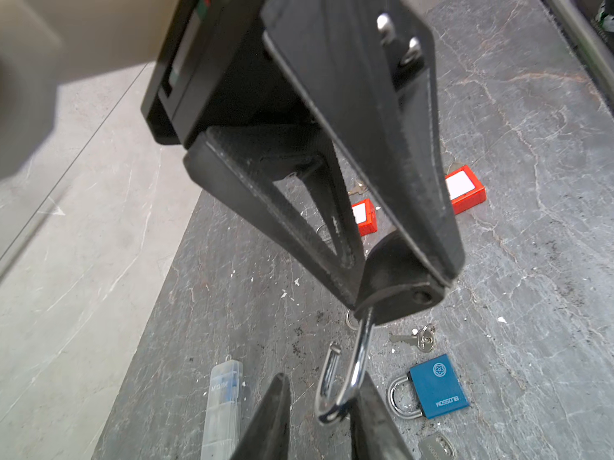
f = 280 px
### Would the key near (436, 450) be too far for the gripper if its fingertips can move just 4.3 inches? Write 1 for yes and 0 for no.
1

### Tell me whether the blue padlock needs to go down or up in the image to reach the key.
Down.

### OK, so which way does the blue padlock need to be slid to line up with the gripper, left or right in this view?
Left.

